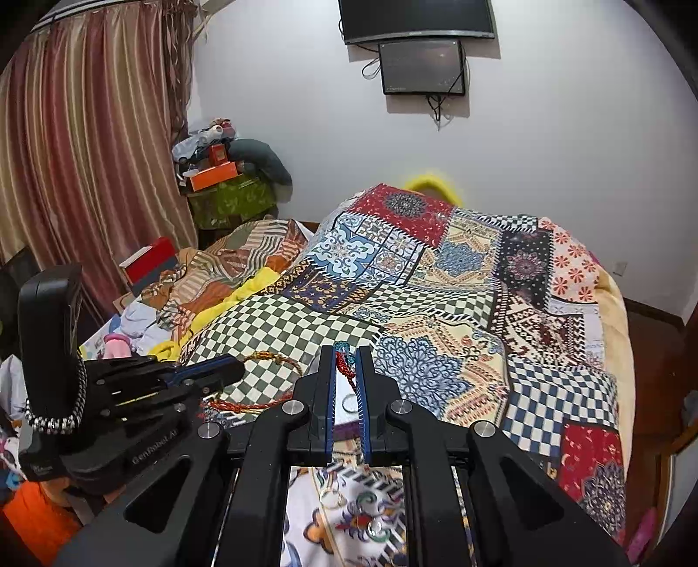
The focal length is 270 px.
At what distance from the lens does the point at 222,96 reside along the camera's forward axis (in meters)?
1.457

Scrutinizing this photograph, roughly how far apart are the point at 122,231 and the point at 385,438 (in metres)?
1.899

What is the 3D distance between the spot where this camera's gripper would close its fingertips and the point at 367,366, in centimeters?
2.9

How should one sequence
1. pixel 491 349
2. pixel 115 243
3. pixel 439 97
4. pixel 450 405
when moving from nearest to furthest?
pixel 450 405 < pixel 491 349 < pixel 439 97 < pixel 115 243

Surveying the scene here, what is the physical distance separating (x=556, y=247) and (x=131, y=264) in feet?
5.003

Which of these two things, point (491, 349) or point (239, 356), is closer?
point (491, 349)

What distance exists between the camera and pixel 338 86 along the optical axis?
1151 mm

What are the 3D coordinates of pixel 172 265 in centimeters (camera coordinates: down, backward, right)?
(-9.8, -98.3, -70.7)

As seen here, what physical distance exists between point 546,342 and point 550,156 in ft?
3.630

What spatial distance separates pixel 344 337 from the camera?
1.115 ft

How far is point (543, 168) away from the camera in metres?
0.918

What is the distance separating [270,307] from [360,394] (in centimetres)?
32.3

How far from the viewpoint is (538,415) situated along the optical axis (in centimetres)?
21.1

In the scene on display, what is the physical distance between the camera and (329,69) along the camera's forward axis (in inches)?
43.38

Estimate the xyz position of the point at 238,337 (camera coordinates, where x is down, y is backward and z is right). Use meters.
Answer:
(0.067, -0.349, -0.139)

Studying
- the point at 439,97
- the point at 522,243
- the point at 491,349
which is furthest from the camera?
the point at 439,97

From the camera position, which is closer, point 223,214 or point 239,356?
point 239,356

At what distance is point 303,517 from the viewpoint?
15.7 cm

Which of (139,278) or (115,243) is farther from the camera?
(115,243)

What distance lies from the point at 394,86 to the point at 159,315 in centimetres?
133.8

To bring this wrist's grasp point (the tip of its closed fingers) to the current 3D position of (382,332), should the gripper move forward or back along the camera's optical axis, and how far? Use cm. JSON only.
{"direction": "forward", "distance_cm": 21.3}

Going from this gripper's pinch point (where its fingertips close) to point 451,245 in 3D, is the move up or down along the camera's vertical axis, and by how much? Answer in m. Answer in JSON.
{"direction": "up", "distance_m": 0.140}

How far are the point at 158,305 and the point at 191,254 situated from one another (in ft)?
0.963

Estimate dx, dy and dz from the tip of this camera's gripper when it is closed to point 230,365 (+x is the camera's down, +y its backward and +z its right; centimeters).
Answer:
(1.9, -4.8, -8.0)

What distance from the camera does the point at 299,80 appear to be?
3.949 feet

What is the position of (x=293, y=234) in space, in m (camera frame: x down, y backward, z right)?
(-0.214, -1.046, -0.184)

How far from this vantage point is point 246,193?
4.980 ft
